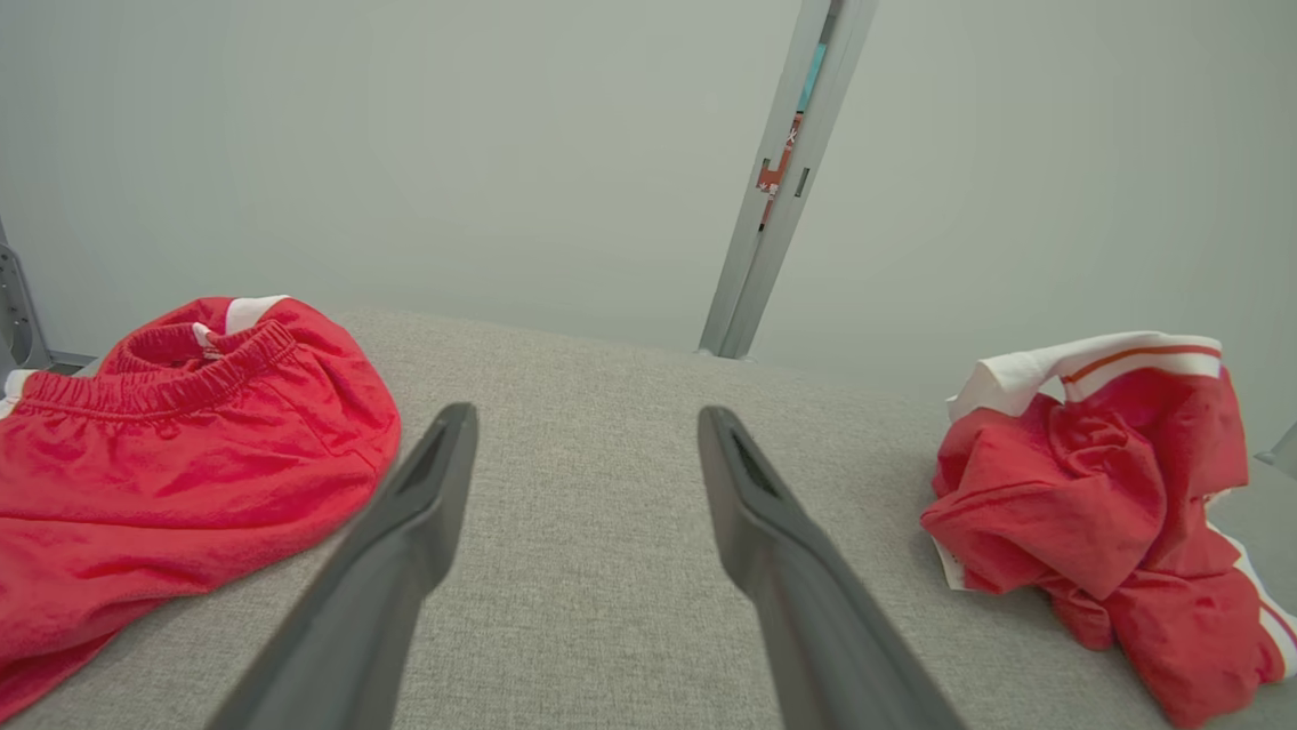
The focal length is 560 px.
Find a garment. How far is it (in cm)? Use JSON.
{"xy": [1095, 513], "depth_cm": 22.3}
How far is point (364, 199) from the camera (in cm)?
70.2
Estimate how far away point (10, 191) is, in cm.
69.8
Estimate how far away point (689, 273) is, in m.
0.743
